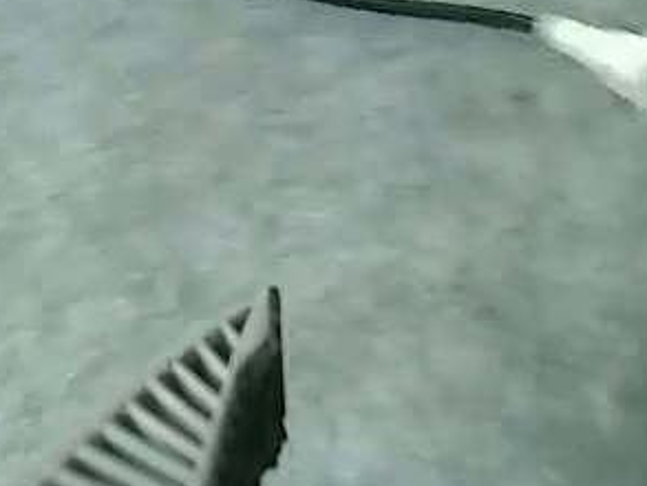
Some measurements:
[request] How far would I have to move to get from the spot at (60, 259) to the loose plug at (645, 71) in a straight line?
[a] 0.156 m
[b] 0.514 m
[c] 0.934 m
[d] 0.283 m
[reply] a
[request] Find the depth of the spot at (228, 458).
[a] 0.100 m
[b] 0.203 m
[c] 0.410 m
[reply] a
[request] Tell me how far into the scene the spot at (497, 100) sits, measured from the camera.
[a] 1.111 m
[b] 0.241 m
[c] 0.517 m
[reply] b
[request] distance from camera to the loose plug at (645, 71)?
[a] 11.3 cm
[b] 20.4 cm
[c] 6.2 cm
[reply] b
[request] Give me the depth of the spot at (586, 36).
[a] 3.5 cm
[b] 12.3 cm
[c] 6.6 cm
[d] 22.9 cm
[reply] d
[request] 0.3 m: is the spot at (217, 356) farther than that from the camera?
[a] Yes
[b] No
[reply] b
